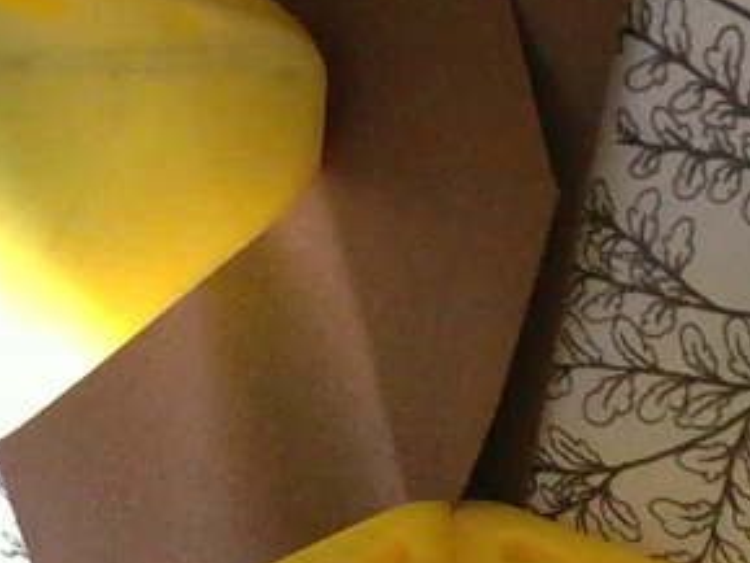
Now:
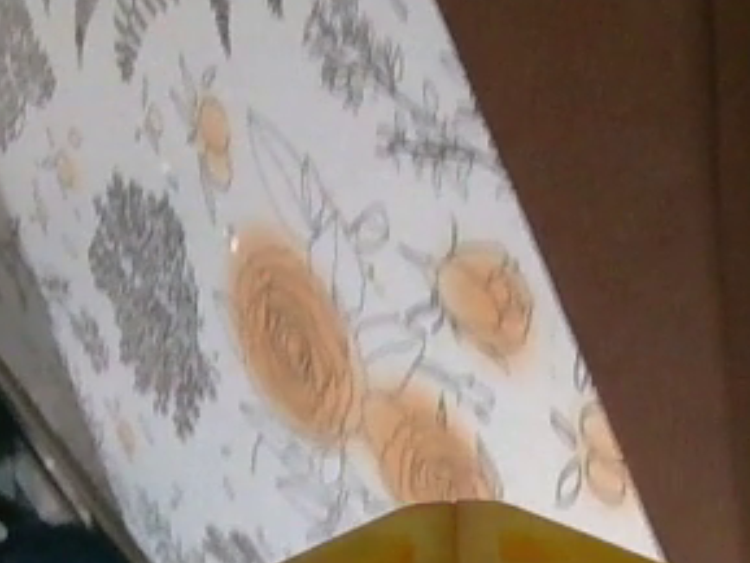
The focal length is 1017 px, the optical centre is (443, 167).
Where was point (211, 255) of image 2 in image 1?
out of view
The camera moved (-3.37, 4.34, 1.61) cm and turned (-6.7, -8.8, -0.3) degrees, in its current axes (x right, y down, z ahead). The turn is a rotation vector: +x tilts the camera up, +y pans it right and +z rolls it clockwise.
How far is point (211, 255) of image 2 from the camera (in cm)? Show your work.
Same point in image 1: out of view, so can't triangulate
Depth ≈ 20.6 cm
